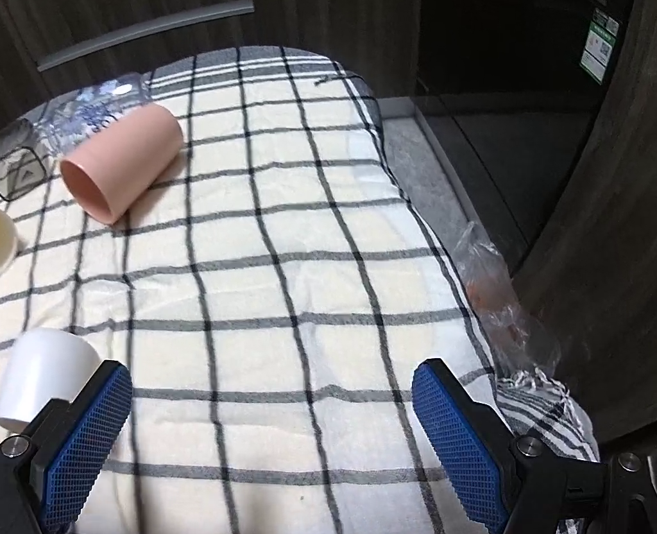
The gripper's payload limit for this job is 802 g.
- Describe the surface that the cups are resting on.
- A white cloth with dark grid lines
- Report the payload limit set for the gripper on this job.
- The gripper's payload limit is 802 g.
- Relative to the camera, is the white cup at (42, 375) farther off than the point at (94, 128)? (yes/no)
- No
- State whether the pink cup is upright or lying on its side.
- Lying on its side
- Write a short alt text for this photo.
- A gripper with blue pads reaches over a checked cloth with a pink cup, white cups and clear containers on it.
